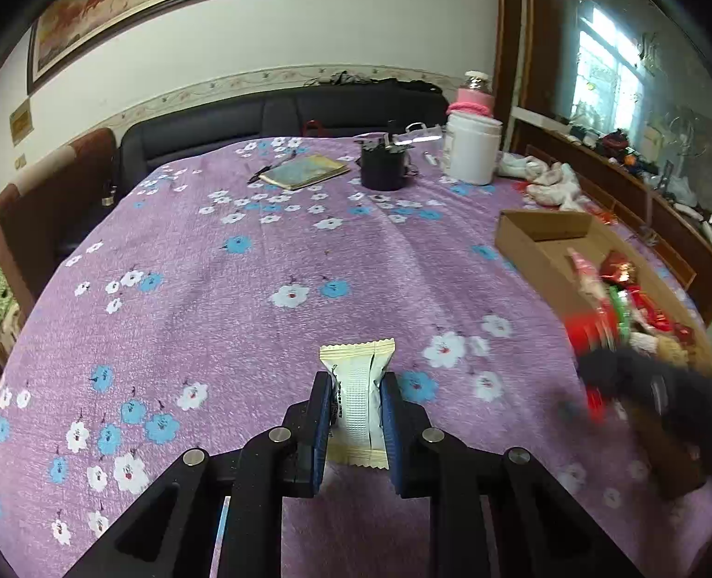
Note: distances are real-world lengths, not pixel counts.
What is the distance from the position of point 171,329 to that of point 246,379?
0.075 metres

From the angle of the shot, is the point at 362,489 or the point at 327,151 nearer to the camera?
the point at 362,489

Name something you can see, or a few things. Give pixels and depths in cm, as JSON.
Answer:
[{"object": "black cup", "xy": [383, 166], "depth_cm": 32.5}, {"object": "white jar", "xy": [471, 150], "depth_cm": 35.4}, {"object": "cream snack packet", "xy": [358, 399], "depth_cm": 10.9}, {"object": "notebook", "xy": [307, 171], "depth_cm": 37.7}]

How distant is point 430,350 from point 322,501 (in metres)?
0.107

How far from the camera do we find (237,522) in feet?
0.135

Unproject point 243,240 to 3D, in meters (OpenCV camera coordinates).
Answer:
(-0.104, -0.046, 0.248)

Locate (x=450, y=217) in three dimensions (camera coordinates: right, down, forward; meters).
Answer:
(0.102, -0.079, 0.290)

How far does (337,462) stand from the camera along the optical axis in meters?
0.107

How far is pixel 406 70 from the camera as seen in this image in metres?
1.259

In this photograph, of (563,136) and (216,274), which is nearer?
(216,274)

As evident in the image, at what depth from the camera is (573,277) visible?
228 millimetres

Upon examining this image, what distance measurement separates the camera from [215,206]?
310mm

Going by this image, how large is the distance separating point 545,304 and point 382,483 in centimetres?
19.0

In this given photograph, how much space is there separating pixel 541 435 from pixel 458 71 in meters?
1.916

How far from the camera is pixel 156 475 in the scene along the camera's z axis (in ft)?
0.314

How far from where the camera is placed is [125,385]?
5.17 inches

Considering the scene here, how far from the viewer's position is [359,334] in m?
0.174

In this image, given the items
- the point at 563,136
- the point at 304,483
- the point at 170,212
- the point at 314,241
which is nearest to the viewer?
the point at 304,483
